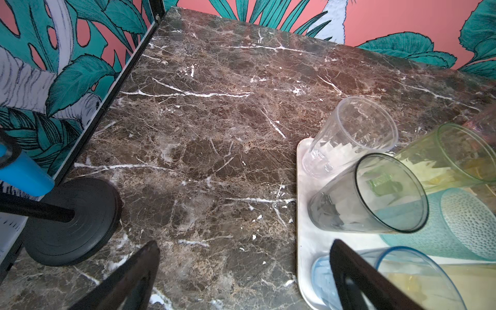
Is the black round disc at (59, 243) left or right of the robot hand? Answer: left
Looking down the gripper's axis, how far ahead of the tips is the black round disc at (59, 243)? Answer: 93 mm
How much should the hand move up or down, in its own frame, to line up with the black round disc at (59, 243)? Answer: down 122 mm
